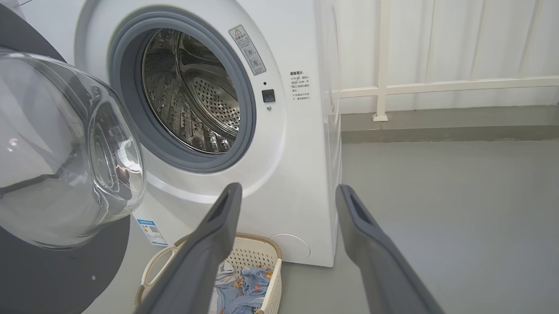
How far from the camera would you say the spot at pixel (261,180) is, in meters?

0.505 m

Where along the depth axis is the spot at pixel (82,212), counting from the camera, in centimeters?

27.6 cm

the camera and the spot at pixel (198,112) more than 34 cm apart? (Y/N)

Y

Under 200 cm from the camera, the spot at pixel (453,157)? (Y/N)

Y

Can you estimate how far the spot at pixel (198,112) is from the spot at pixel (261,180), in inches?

17.0 in

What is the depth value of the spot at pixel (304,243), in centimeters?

55.7 cm

